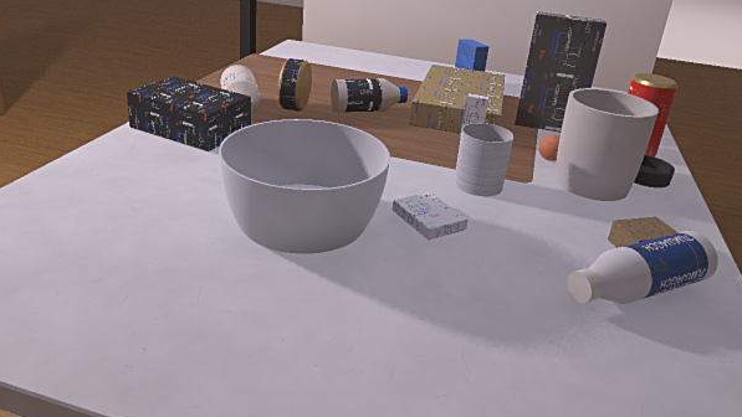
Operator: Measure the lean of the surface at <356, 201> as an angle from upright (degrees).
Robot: 6 deg.
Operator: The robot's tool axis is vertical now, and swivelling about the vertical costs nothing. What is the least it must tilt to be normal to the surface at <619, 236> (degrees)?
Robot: 89 deg.
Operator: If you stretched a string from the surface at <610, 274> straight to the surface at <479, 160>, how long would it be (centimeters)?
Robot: 24 cm.
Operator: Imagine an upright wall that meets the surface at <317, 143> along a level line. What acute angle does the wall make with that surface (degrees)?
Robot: 8 deg.
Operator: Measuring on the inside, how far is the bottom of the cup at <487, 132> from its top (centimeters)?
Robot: 7 cm.
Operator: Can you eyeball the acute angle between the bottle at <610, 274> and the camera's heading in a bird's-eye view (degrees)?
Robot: 61 deg.
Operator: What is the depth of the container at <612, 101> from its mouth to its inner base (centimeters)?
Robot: 12 cm.
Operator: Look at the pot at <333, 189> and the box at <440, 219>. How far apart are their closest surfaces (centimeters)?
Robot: 3 cm.
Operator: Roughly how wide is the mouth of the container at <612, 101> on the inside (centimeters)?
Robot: 10 cm.
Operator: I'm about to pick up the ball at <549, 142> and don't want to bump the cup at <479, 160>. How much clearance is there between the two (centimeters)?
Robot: 11 cm.
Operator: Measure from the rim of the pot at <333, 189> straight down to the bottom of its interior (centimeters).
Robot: 8 cm.
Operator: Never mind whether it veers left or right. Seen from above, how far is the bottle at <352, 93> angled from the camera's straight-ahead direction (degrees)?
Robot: 70 deg.
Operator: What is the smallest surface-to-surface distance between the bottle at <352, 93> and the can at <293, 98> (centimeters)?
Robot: 3 cm.
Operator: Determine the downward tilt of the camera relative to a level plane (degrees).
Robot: 29 deg.
